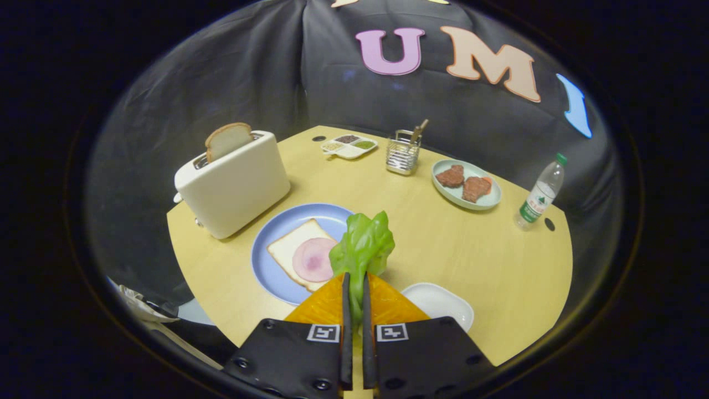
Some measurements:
1. Hey, which is nearer the camera, the bread at pixel (288, 250) or the point at (453, 163)? Answer in a sentence. It may not be in the frame, in which case answer "none".
It looks like the bread at pixel (288, 250) is nearer.
2. how far between the point at (344, 178) and the point at (461, 189)
Tell me briefly.
Around 12.0 inches, point to point.
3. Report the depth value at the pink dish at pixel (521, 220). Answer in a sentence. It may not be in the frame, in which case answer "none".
none
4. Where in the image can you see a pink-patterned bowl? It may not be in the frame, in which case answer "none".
none
